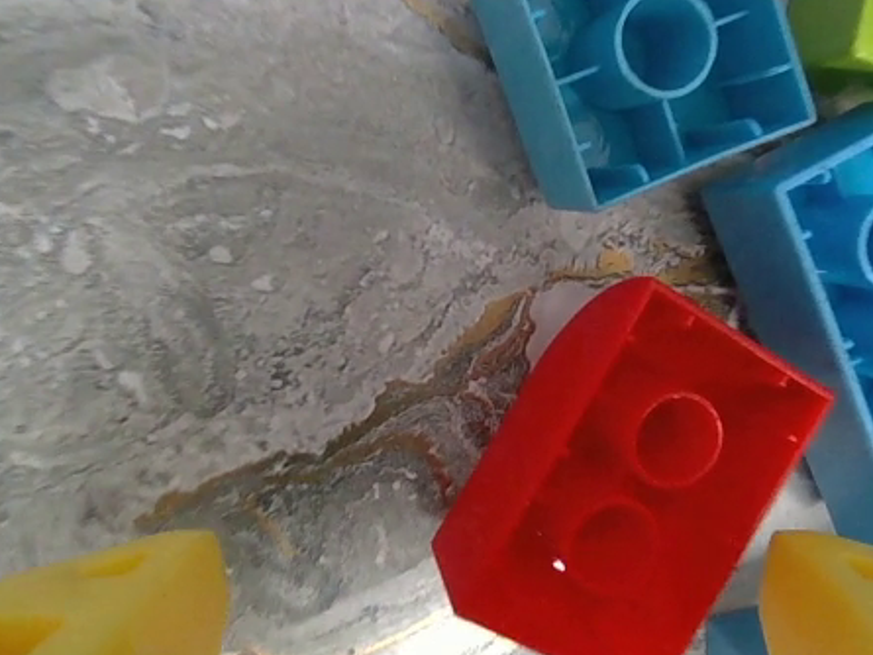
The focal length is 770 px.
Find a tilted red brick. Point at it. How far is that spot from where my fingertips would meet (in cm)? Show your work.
Where the fingertips would meet: at (493, 575), depth ≈ 9.3 cm
Tilted red brick: at (630, 481), depth ≈ 10.0 cm
Ahead = object depth - fingertip depth = 10.0 - 9.3 = 0.7 cm
Right of the fingertips ≈ 1.8 cm
Down from the fingertips ≈ -0.9 cm
Total distance = √(ahead² + right² + down²) = √(0.7² + 1.8² + (-0.9)²) = 2.1 cm
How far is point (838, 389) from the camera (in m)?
0.104
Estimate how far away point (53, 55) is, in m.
0.098
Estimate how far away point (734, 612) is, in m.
0.128
